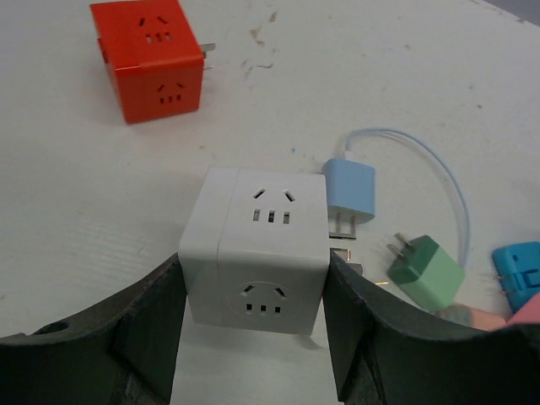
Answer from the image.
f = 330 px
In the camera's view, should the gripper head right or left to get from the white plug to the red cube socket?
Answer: left
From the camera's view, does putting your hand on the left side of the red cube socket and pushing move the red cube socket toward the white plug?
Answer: yes
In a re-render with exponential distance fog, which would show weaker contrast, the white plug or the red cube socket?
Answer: the red cube socket
